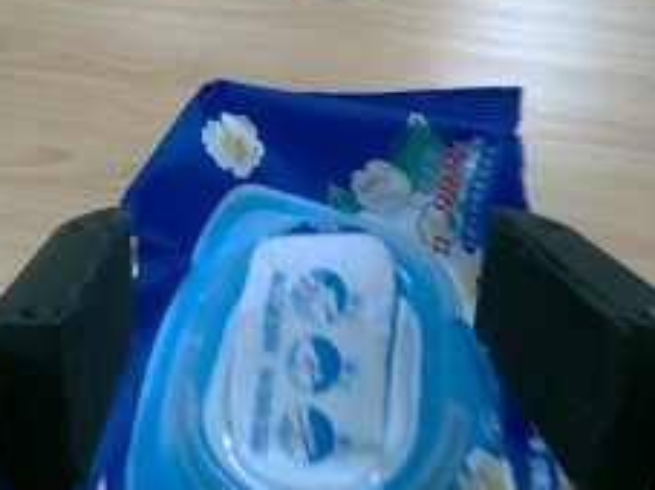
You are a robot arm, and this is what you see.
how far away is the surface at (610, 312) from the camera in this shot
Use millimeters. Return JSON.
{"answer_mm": 75}
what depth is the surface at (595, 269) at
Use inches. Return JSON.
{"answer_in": 3.3}
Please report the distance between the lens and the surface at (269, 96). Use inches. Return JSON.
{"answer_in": 8.2}
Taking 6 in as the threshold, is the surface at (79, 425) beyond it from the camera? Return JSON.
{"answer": false}
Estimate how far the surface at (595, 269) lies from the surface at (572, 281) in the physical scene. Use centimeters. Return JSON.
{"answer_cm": 0.4}
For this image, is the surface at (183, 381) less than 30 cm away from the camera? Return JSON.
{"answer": true}
